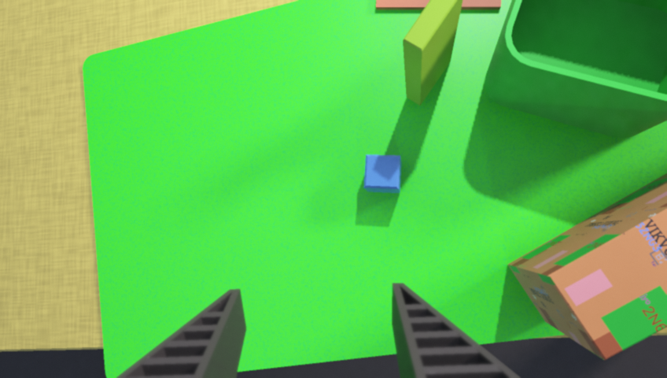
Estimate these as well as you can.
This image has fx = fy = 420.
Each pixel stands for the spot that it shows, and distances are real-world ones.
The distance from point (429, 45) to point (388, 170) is 3.4 in.
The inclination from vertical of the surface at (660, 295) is 90 deg.
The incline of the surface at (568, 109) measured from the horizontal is 90 deg.
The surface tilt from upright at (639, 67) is 90 deg.
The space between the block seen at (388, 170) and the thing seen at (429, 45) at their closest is 1.7 in.
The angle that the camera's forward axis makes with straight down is 13 deg.
